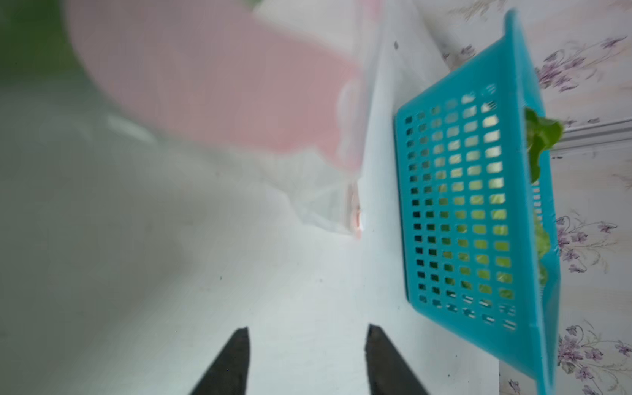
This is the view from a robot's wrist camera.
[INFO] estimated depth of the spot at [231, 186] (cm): 13.1
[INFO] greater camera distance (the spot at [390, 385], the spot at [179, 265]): spot at [179, 265]
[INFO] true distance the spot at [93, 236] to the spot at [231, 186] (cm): 5.7
